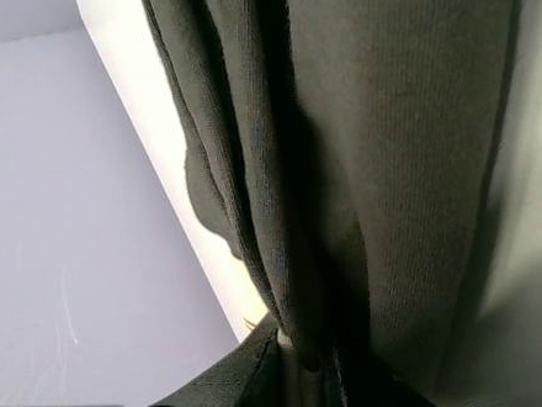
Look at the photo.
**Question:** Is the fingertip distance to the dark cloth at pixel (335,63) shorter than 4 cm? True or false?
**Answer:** False

